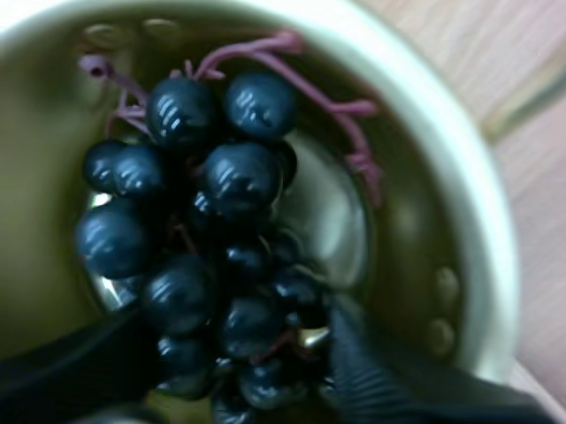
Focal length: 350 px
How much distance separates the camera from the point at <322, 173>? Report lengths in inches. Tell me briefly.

5.6 inches, roughly.

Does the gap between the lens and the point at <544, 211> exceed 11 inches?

no

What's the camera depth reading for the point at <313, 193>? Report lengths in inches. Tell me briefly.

Roughly 5.7 inches.

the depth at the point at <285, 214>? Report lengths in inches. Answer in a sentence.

Its depth is about 5.8 inches.

